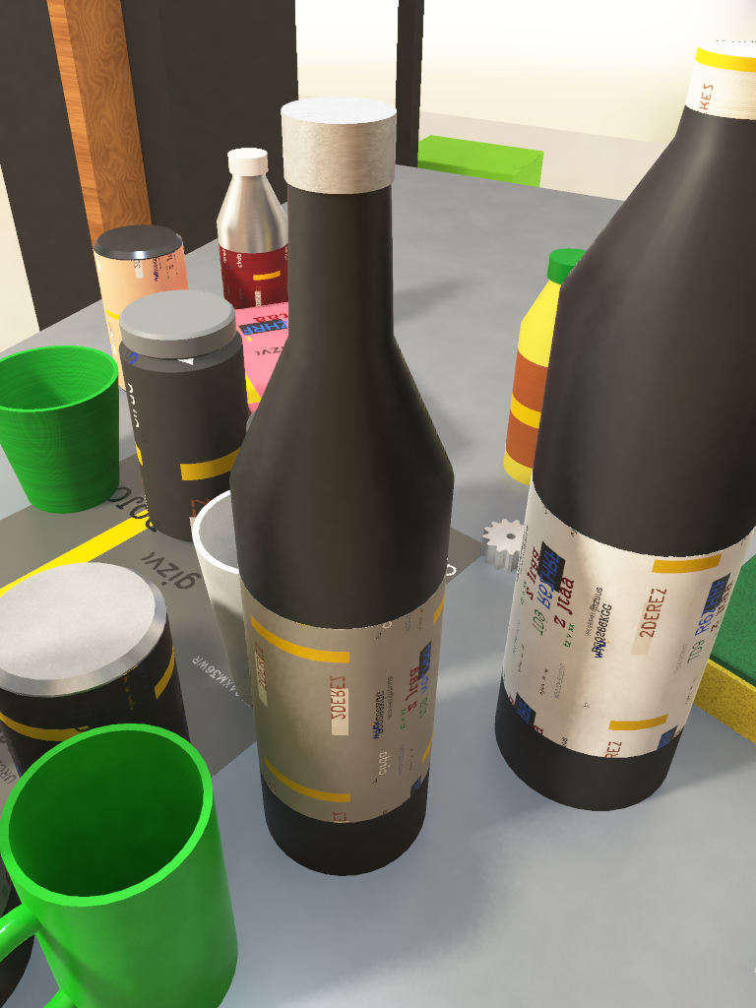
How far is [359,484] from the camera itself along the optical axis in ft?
0.849

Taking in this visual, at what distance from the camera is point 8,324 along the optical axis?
258.1cm

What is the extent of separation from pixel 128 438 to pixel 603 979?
1.571ft

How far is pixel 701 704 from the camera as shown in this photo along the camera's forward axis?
0.447m

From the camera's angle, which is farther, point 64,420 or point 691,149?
point 64,420

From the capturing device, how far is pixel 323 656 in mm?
292

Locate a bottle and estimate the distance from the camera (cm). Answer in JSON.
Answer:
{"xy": [641, 465], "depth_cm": 28.9}

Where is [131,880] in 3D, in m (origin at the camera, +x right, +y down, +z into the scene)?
(-0.103, 0.157, 0.360)

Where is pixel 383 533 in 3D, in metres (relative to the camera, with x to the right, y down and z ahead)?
(0.002, 0.009, 0.264)

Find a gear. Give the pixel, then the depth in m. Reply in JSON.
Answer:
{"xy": [502, 544], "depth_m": 0.533}

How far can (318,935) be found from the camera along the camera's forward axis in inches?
13.90

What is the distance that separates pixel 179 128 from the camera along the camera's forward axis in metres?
1.565

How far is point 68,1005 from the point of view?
0.303m

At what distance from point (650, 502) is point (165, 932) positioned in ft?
0.702

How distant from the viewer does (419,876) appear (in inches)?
14.73

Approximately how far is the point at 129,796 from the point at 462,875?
148 mm

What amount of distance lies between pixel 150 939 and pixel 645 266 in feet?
0.864

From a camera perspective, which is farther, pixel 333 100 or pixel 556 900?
pixel 556 900

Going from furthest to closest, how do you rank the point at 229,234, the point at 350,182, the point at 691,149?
the point at 229,234, the point at 691,149, the point at 350,182
